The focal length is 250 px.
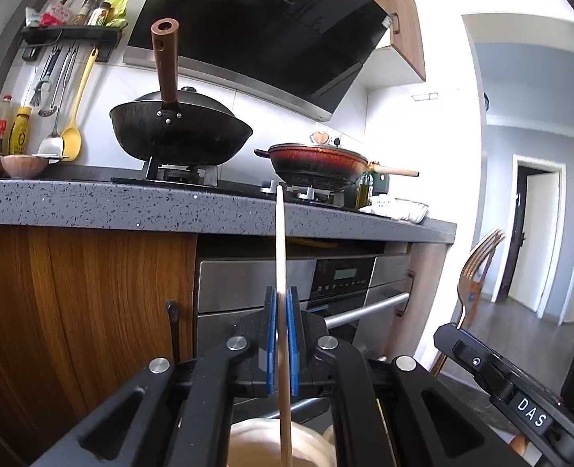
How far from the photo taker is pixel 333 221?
1.256 feet

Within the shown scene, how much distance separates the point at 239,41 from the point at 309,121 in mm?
494

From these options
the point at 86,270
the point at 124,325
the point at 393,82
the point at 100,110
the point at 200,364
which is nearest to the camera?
the point at 200,364

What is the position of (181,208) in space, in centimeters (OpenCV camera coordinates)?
(-10.9, -2.6, 24.0)

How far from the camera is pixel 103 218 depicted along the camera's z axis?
192mm

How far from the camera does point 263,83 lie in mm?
814

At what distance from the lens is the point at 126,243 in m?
0.233

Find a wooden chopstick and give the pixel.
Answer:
(279, 245)

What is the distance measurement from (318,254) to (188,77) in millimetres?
753

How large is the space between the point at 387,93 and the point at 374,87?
9.1 cm

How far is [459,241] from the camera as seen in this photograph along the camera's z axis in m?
0.879

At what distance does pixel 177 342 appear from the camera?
269 mm

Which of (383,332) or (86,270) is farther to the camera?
(383,332)

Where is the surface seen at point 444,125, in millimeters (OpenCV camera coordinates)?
(743, -506, 907)

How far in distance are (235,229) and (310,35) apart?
866 millimetres

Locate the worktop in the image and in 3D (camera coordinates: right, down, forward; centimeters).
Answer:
[122, 209], at (-16.0, -2.4, 20.2)

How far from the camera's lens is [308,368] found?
7.2 cm

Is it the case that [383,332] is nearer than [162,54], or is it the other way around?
[162,54]

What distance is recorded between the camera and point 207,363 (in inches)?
2.61
